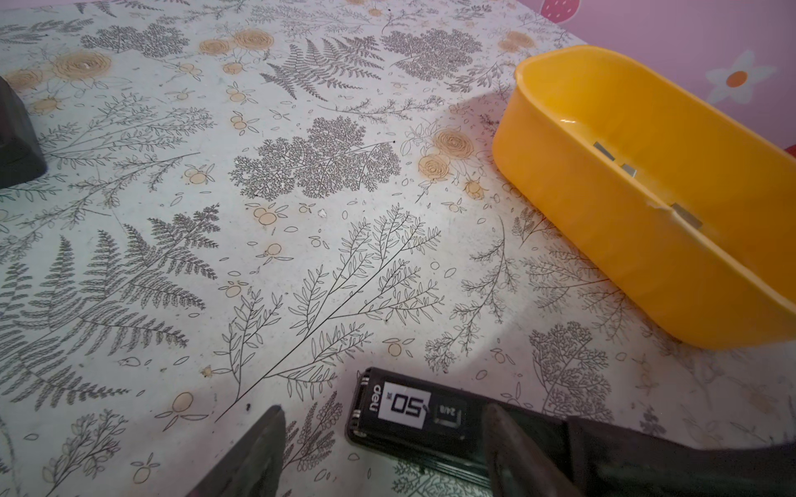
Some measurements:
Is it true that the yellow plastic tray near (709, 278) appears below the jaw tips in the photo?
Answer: no
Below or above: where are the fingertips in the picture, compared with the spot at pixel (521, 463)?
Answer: above
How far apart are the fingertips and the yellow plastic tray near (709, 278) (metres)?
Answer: 0.19
